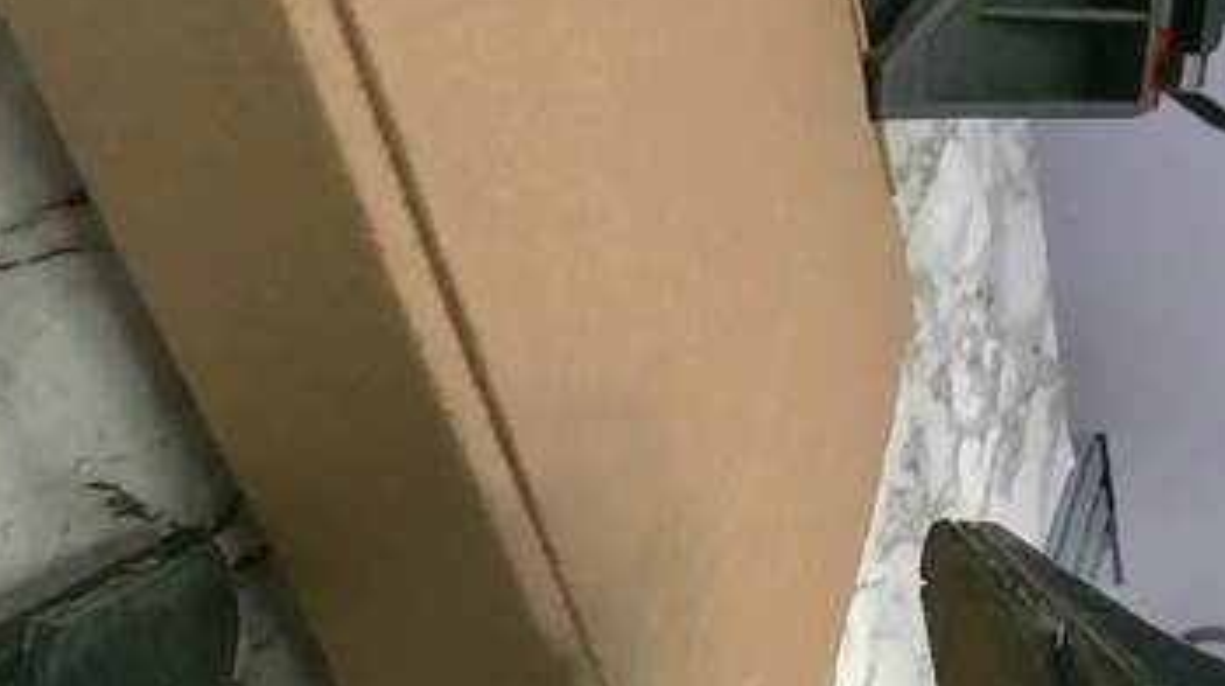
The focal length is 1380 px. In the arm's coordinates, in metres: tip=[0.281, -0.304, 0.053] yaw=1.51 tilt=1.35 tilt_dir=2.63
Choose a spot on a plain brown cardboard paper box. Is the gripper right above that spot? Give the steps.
Plain brown cardboard paper box: pixel (439, 33)
Spot straight below the gripper: (576, 552)
Offset right in the image ~ -0.030 m
Offset up in the image ~ 0.047 m
Image right, in the arm's axes = (cos(yaw), sin(yaw)) = (cos(1.51), sin(1.51)) = (0.061, 0.998)
Image up, in the arm's axes = (-sin(yaw), cos(yaw)) = (-0.998, 0.061)
Move = offset right * image right + offset up * image up = -0.030 * (0.061, 0.998) + 0.047 * (-0.998, 0.061) = (-0.049, -0.027) m
Goal = tip + move = (0.281, -0.304) + (-0.049, -0.027) = (0.232, -0.331) m
Length of the move = sqrt((-0.049)**2 + (-0.027)**2) = 0.056 m
Lined up (within 0.02 m)? 0.056 >= 0.02, so no
